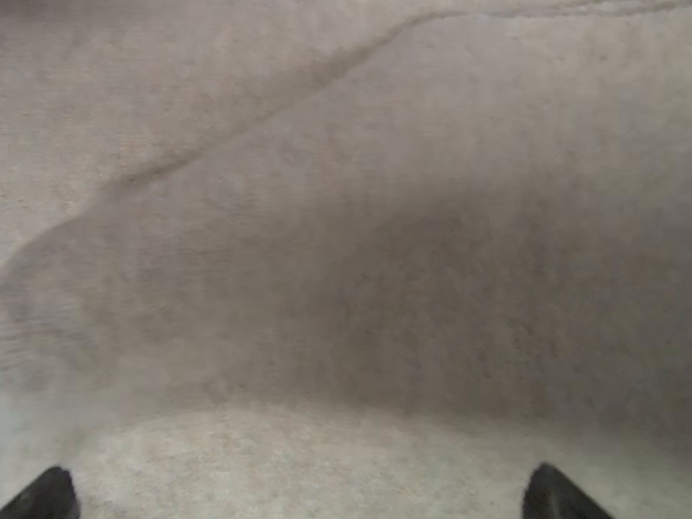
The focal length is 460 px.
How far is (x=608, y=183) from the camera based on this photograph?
9.41 inches

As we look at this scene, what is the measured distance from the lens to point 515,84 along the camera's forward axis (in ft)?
0.793

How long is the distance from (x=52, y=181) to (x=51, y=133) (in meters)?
0.023

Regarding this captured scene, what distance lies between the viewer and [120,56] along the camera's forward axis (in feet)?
0.701

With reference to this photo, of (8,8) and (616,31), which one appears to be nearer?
(8,8)

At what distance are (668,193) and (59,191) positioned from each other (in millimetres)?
294

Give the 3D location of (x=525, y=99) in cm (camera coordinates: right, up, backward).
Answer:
(8.9, 7.6, -24.1)

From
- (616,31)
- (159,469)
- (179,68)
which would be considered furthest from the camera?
(616,31)

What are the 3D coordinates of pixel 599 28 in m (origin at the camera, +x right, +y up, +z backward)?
(0.132, 0.114, -0.254)

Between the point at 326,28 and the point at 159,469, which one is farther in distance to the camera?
the point at 326,28

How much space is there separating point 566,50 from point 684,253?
10.9 cm

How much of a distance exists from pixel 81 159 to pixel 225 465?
0.146 metres

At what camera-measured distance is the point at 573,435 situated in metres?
0.225

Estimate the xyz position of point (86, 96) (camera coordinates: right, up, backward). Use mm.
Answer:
(-129, 75, -208)

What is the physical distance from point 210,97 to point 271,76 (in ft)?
0.106

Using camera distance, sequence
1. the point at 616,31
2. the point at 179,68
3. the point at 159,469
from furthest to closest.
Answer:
the point at 616,31, the point at 179,68, the point at 159,469

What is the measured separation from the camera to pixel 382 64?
0.233m

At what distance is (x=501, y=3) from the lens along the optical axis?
24.9 centimetres

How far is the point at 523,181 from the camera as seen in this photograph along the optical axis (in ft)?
0.763

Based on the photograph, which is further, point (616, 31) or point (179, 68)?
point (616, 31)

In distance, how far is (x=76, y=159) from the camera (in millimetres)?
203

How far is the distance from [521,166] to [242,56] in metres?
0.148

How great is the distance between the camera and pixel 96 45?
213mm
